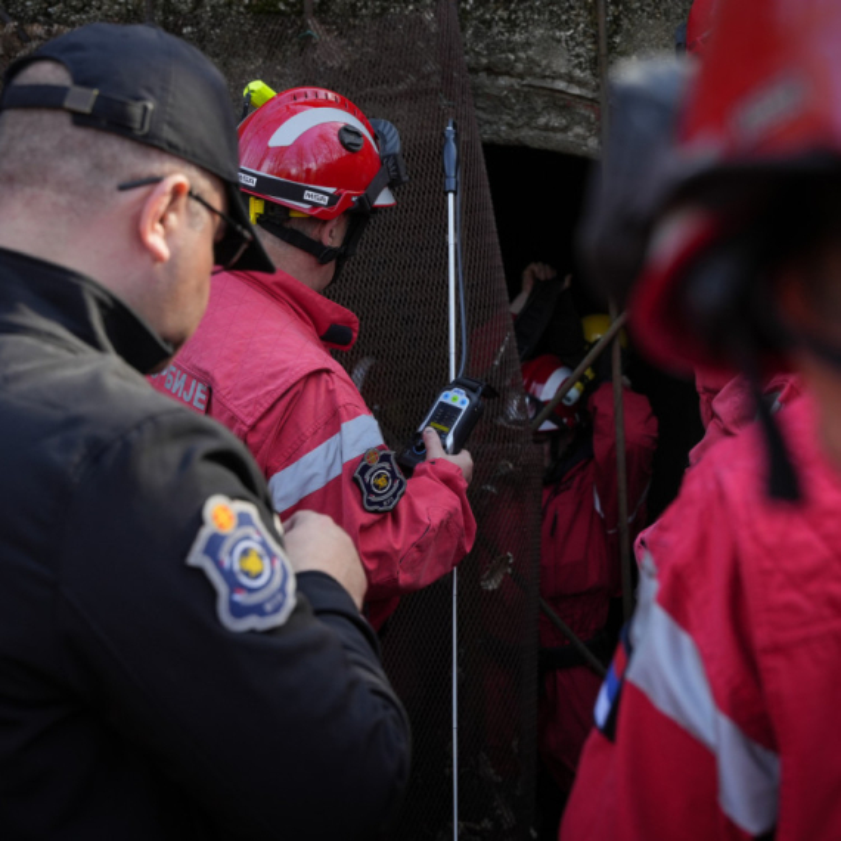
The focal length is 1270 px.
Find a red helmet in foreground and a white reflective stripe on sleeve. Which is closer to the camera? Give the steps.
Red helmet in foreground: at (316, 165), depth: about 198.5 cm
White reflective stripe on sleeve: at (700, 713), depth: about 115.1 cm
Depths: 115.1 < 198.5
Closer: white reflective stripe on sleeve
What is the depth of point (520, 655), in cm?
225.3
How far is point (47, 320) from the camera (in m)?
1.313
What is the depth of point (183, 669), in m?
1.236
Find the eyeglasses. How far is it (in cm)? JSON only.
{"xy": [229, 236], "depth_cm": 150.5}
